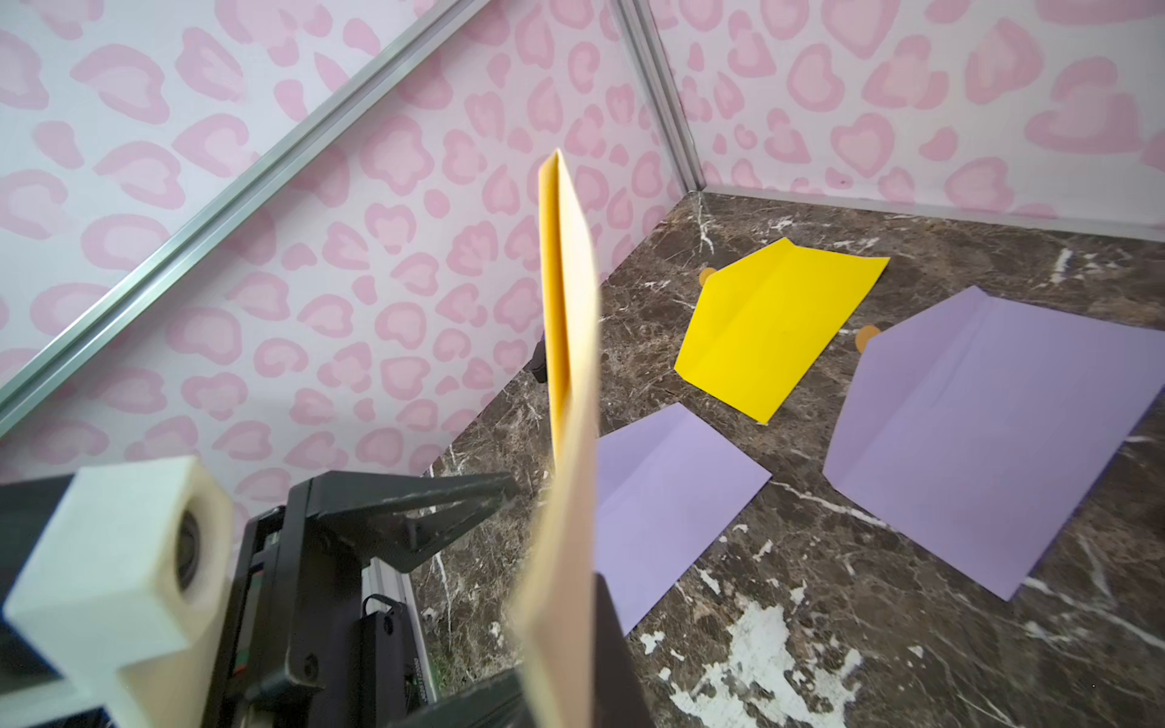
If the robot grabbed the purple envelope seen at <997, 400> when it meant to grab the yellow envelope seen at <778, 301>, did it err to the left or right?
[A] left [B] right
Answer: B
In pixel coordinates, is x of the purple envelope seen at <997, 400> minus x of the yellow envelope seen at <778, 301> positive or negative?
[A] negative [B] positive
Answer: B
If this were one lens of a stereo pair, which would show the larger disparity between left and right images: the purple envelope seen at <997, 400> or the yellow envelope seen at <778, 301>?
[A] the purple envelope [B] the yellow envelope
Answer: A
